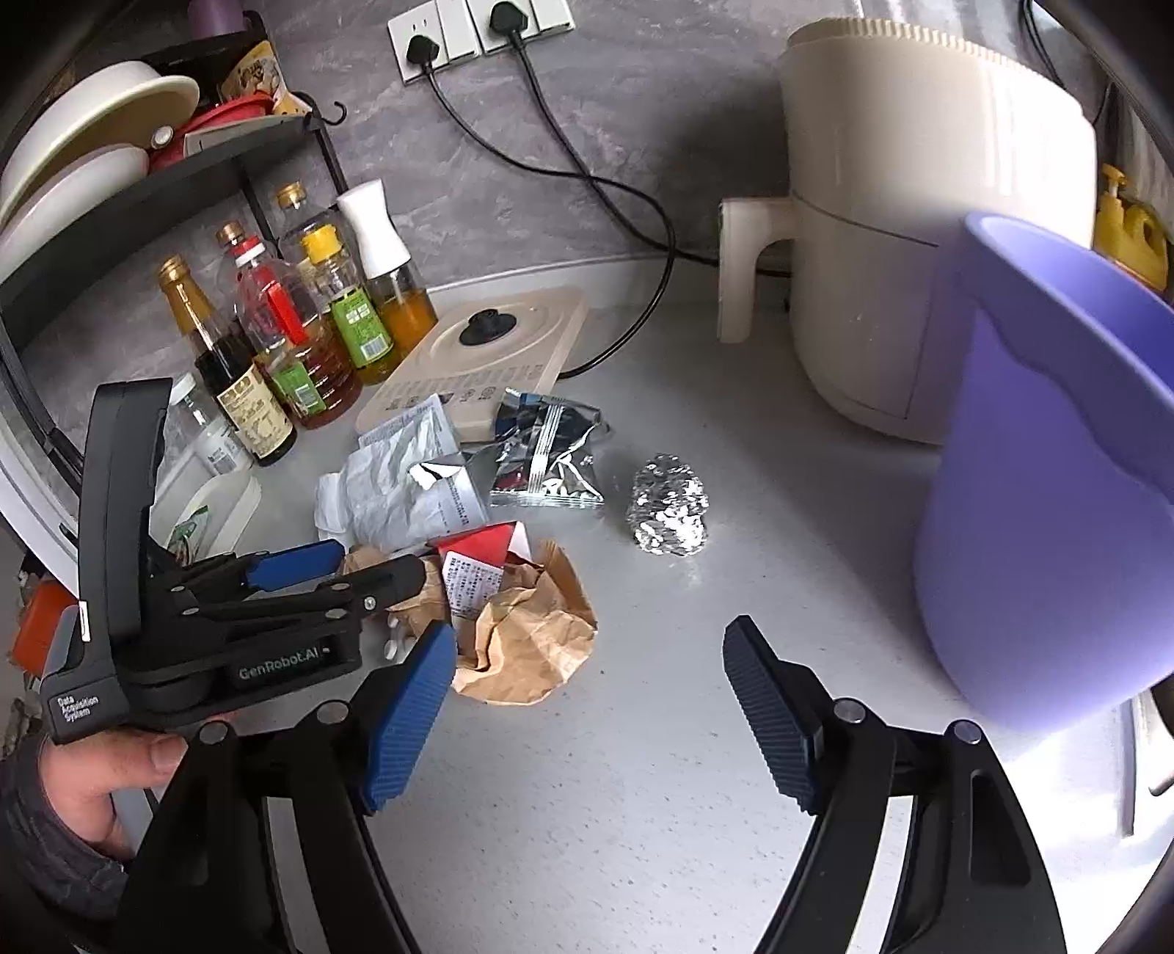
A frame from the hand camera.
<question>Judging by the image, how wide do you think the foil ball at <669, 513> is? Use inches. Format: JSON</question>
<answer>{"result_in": 1.4}</answer>
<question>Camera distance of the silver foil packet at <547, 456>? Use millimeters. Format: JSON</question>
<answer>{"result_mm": 249}</answer>
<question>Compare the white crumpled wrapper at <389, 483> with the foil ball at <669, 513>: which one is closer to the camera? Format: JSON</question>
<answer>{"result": "foil ball"}</answer>
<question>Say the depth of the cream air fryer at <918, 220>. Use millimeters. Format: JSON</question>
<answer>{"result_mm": 137}</answer>
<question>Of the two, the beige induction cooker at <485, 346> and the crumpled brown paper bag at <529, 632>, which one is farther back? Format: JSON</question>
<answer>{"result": "beige induction cooker"}</answer>
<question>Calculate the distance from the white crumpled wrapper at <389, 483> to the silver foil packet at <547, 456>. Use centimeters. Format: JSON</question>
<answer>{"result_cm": 9.8}</answer>
